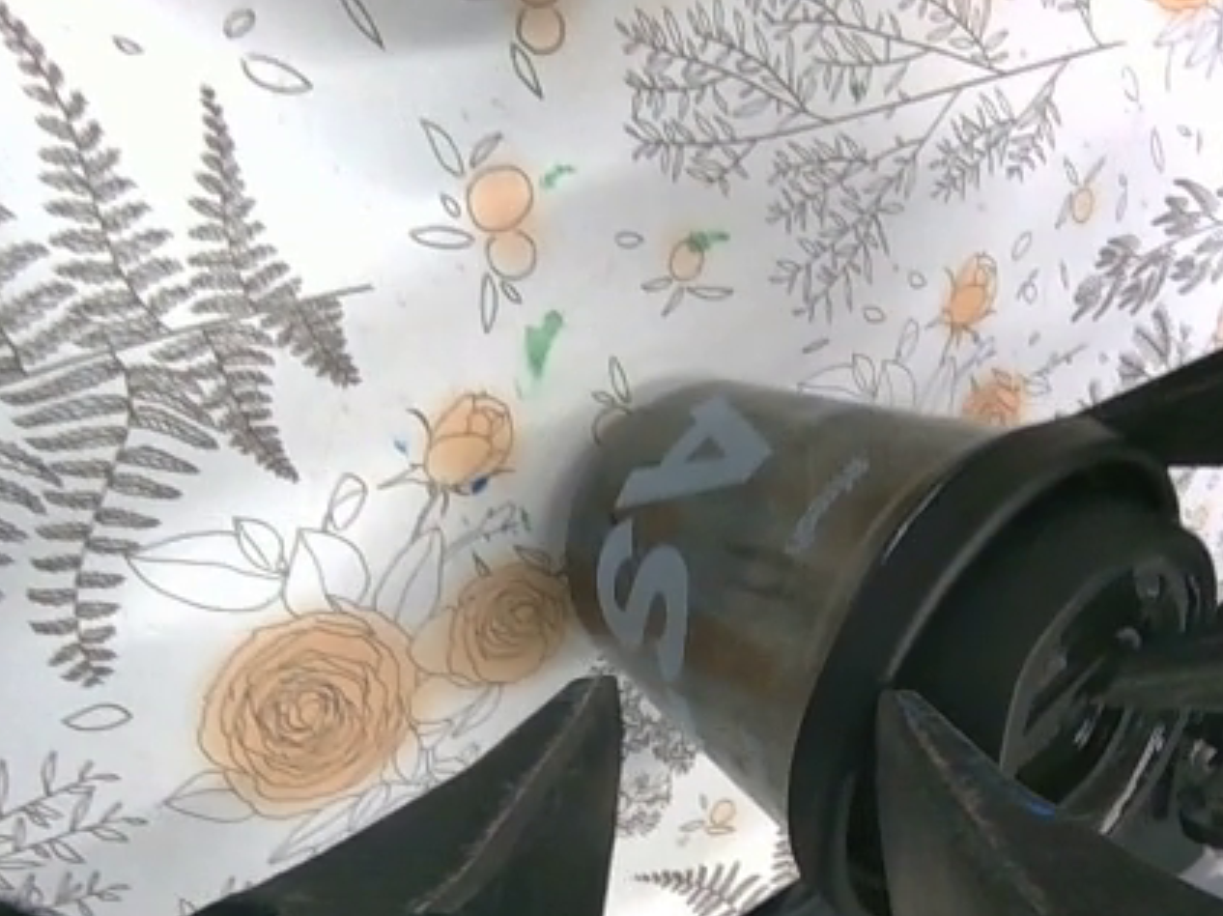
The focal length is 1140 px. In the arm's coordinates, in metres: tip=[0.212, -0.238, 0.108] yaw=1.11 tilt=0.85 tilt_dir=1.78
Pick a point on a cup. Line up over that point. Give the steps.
Cup: pixel (749, 552)
Where the gripper would land: (423, 533)
Offset right in the picture ≈ 0.021 m
Offset up in the picture ≈ 0.011 m
Picture right, in the arm's axes = (cos(yaw), sin(yaw)) = (cos(1.11), sin(1.11)) = (0.445, 0.896)
Picture up, in the arm's axes = (-sin(yaw), cos(yaw)) = (-0.896, 0.445)
Move = offset right × picture right + offset up × picture up = 0.021 × (0.445, 0.896) + 0.011 × (-0.896, 0.445) = (-0.001, 0.024) m
Target = tip + move = (0.212, -0.238) + (-0.001, 0.024) = (0.211, -0.214) m
Distance to move = √((-0.001)² + 0.024²) = 0.024 m
Lined up before moving (within 0.02 m)? 0.024 ≥ 0.02, so no
